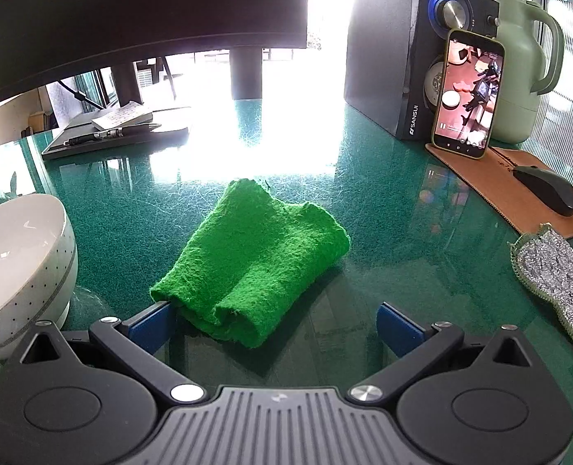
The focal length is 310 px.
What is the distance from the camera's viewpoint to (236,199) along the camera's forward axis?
0.591 ft

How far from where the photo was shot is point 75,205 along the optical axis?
23.4 cm

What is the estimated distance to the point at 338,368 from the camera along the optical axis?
134mm

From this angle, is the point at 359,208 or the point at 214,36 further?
the point at 214,36

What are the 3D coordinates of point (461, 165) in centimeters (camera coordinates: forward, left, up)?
(31.6, -20.9, 7.9)

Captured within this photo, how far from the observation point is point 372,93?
40.8 cm

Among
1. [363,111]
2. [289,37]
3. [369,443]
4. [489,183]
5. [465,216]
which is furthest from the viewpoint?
[363,111]

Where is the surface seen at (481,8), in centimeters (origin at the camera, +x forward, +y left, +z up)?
(25.4, -25.8, 29.2)

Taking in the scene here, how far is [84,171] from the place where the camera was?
28.7 cm

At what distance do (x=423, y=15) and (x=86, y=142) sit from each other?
0.452 m

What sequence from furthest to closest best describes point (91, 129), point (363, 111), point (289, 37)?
point (363, 111) > point (91, 129) > point (289, 37)

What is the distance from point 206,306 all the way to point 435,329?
0.319 ft

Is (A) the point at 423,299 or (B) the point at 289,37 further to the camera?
(B) the point at 289,37

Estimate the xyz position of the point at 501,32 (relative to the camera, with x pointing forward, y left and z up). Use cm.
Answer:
(29.2, -32.1, 29.4)

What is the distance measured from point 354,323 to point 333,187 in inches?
5.50

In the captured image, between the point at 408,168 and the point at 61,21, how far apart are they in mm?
472

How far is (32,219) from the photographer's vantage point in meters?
0.138

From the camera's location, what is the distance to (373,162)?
310 mm

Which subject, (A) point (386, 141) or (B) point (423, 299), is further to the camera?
(A) point (386, 141)

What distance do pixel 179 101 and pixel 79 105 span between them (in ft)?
6.103

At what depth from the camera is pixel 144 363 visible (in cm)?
6.4

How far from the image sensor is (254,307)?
0.413ft

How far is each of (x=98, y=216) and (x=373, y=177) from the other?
252mm
